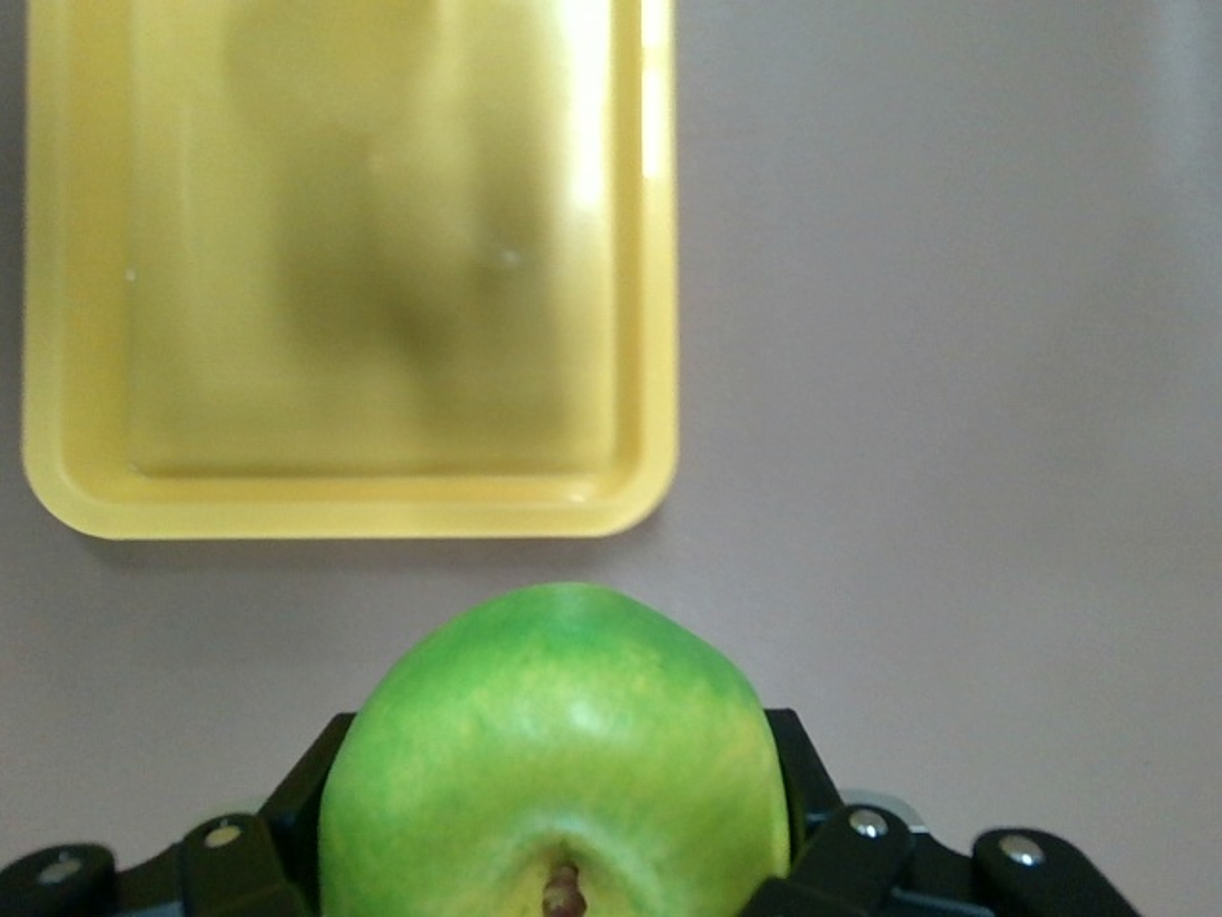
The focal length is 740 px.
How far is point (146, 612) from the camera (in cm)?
32.0
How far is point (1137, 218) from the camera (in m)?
0.352
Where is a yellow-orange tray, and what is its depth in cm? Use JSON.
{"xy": [344, 503], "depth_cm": 29.8}
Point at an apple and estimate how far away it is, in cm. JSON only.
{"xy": [552, 738], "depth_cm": 10.7}
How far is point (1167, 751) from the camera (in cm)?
34.3
